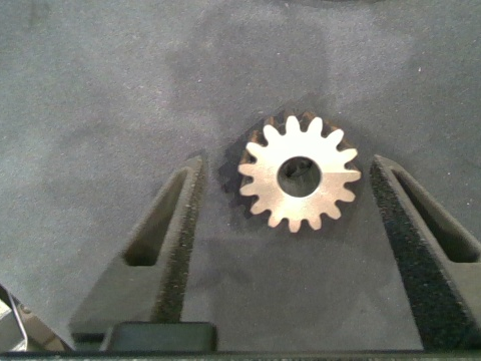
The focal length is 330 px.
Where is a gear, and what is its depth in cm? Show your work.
Position in the image: (298, 170)
Endpoints: (243, 181), (351, 165)
Size in pixels = √((351 − 243)² + (181 − 165)²) = 109 px
Real size ≈ 3.9 cm
Depth = focal length × real size ÷ size in pixels = 330 × 3.9 ÷ 109 = 11.8 cm
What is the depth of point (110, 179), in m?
0.14
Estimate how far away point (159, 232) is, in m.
0.09
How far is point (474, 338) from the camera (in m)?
0.06
